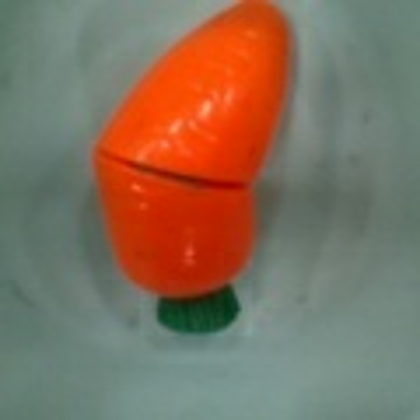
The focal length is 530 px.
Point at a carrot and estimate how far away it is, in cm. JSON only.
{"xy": [180, 162], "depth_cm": 10.4}
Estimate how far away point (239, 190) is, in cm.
11.2
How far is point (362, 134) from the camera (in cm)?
13.7
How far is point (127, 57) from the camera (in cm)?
13.1
